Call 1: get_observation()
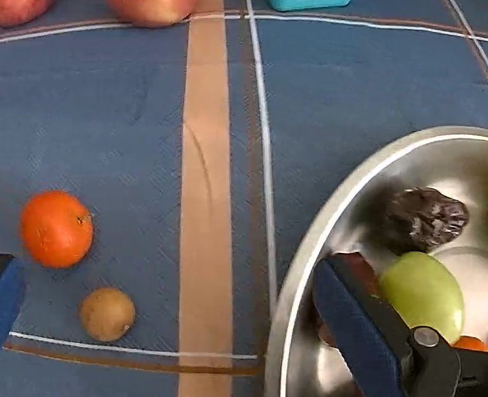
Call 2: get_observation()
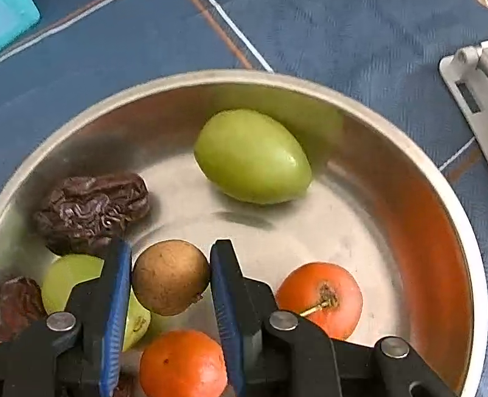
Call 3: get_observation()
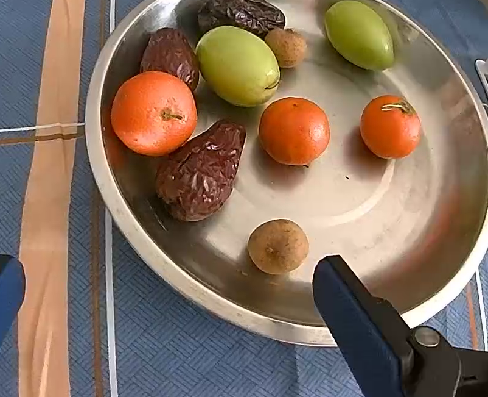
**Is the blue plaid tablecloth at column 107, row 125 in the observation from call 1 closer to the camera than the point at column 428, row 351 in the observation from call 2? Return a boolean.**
False

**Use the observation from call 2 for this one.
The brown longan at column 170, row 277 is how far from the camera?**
Approximately 4 in

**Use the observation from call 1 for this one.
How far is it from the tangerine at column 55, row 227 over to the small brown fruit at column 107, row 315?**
Approximately 2 in

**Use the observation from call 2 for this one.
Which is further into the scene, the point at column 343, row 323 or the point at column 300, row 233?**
The point at column 300, row 233

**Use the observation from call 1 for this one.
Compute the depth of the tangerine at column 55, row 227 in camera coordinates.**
Approximately 6 in

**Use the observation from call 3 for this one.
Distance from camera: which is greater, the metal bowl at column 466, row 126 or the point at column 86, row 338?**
The metal bowl at column 466, row 126

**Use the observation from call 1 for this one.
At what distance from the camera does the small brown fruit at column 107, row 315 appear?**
Approximately 6 in

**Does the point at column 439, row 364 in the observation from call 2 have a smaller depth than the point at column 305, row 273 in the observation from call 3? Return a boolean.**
True

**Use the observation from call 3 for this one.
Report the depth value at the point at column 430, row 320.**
Approximately 7 in

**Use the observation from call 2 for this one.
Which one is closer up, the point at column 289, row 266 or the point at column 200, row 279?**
The point at column 200, row 279

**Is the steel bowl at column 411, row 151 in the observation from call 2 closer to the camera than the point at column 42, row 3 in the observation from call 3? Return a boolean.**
True

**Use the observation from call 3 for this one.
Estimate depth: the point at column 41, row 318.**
Approximately 6 in

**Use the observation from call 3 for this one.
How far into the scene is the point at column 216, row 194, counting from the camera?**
Approximately 6 in

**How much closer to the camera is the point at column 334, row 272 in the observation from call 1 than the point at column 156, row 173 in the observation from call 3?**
2 in

